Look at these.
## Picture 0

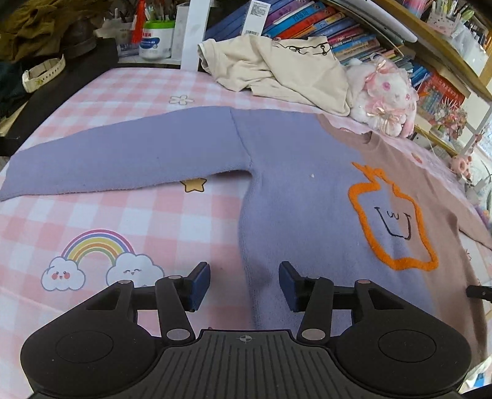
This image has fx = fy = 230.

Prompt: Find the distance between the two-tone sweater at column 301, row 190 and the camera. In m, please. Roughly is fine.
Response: 0.23

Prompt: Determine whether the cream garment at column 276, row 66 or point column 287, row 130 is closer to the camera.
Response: point column 287, row 130

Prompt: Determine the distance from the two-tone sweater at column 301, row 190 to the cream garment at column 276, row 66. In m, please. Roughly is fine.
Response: 0.31

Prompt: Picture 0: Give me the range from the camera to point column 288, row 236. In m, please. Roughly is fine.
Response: 0.19

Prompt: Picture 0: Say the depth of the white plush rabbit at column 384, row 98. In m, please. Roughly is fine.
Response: 0.40

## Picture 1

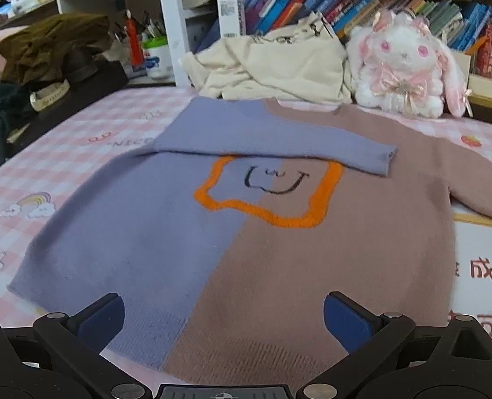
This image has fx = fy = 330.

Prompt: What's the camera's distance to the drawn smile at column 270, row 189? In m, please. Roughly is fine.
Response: 0.33

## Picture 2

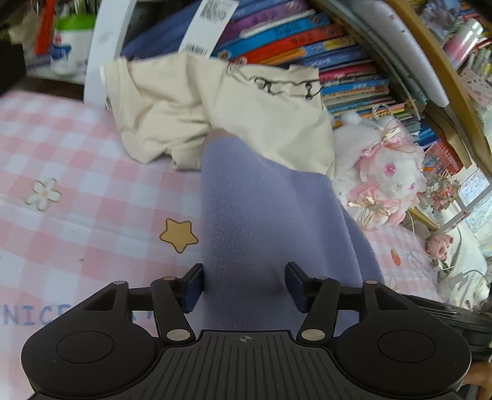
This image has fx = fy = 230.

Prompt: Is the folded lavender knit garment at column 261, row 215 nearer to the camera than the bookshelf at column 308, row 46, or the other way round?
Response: folded lavender knit garment

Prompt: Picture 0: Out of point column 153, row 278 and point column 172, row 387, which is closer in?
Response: point column 172, row 387

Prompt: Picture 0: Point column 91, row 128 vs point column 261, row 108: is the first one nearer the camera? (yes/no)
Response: yes

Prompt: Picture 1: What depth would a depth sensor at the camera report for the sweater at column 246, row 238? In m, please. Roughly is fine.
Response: 0.27

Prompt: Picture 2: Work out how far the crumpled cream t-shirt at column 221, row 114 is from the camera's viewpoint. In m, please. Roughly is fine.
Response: 0.25

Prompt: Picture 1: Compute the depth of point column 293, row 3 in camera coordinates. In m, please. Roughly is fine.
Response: 0.58

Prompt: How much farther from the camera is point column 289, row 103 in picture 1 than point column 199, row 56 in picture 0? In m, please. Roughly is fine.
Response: 0.15

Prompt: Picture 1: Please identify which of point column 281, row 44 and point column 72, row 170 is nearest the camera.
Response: point column 72, row 170

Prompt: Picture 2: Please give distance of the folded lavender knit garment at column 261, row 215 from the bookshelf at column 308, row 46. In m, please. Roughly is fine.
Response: 0.29

